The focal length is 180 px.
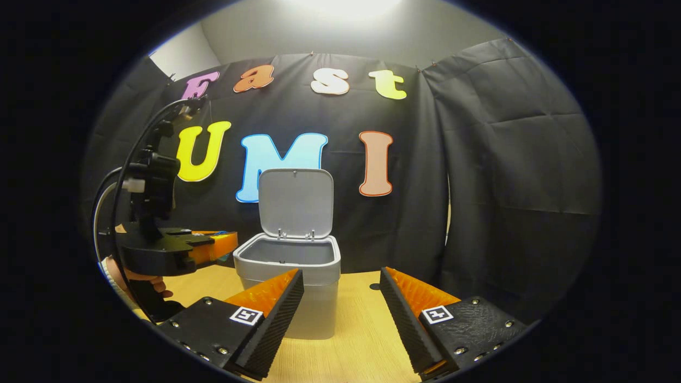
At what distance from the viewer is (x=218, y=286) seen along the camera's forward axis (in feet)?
1.364

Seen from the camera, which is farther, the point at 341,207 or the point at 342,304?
the point at 341,207

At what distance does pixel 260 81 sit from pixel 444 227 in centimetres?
118.5

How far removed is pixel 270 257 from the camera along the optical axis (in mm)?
413

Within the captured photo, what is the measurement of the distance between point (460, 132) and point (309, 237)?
774mm

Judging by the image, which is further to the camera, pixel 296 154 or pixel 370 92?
pixel 370 92

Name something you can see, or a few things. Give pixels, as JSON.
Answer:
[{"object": "bin", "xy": [288, 263]}]

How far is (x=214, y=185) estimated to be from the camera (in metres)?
0.564

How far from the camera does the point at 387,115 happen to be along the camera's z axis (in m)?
0.710

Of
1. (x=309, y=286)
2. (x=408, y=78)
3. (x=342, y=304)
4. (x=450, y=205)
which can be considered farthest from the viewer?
(x=408, y=78)

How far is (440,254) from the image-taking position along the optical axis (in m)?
0.686

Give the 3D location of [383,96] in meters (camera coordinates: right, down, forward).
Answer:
(0.209, -0.528, 0.716)

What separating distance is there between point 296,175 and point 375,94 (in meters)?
0.639

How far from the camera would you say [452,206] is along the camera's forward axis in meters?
0.638

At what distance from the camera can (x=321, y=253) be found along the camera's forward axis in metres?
0.432

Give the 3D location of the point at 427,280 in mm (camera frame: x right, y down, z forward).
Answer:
(447, 512, 701)

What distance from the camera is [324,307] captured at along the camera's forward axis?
238mm

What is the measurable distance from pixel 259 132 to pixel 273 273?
1.985ft
